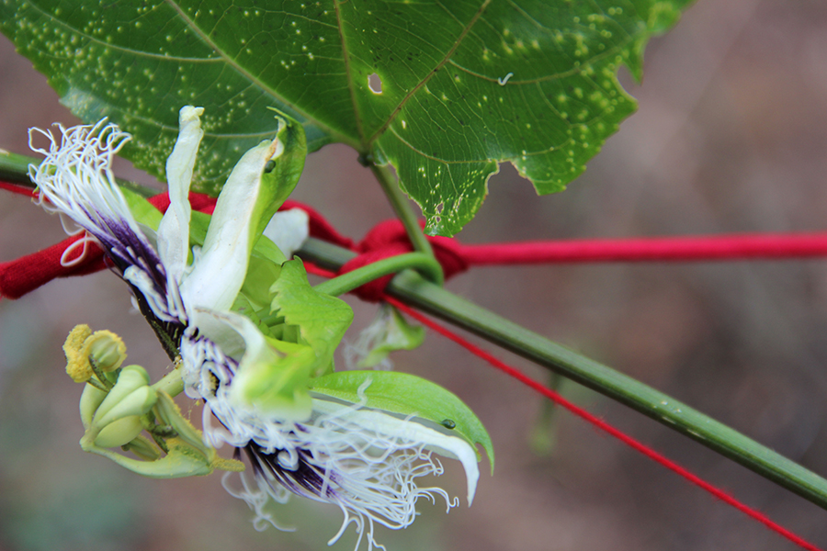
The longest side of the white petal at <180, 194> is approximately 2cm.
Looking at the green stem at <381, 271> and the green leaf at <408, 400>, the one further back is the green stem.
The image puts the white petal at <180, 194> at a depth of 10cm.
